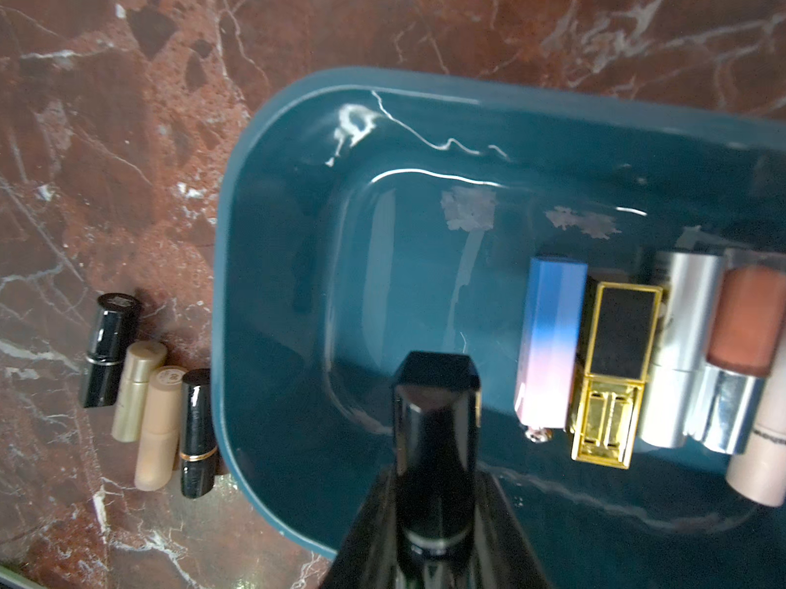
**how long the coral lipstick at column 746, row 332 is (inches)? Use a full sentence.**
The estimate for the length of the coral lipstick at column 746, row 332 is 2.9 in.

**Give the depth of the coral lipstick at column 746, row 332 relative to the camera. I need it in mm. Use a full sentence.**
The coral lipstick at column 746, row 332 appears at a camera distance of 125 mm.

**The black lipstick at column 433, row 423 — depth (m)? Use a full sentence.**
The distance from the camera to the black lipstick at column 433, row 423 is 0.069 m.

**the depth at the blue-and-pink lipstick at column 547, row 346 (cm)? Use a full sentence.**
The distance between the lens and the blue-and-pink lipstick at column 547, row 346 is 14.3 cm.

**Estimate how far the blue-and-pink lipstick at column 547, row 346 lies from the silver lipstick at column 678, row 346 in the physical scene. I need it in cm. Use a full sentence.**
Taking depth into account, the silver lipstick at column 678, row 346 and the blue-and-pink lipstick at column 547, row 346 are 4.8 cm apart.

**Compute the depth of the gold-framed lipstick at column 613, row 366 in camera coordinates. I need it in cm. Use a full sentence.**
The gold-framed lipstick at column 613, row 366 has a depth from the camera of 13.5 cm.

